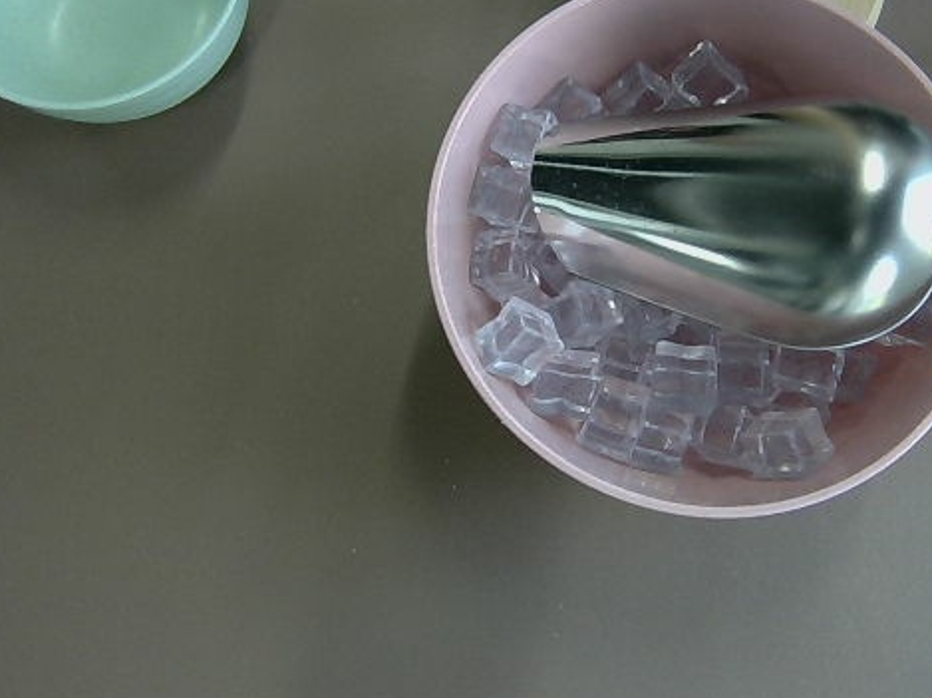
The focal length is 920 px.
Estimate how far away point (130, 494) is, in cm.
39.1
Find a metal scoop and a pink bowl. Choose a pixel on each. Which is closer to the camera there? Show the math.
Metal scoop: at (799, 225), depth ≈ 30.2 cm
Pink bowl: at (799, 46), depth ≈ 35.9 cm
Compare the depths: 30.2 < 35.9
Closer to the camera: metal scoop
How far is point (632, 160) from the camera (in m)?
0.33
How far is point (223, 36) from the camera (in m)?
0.39
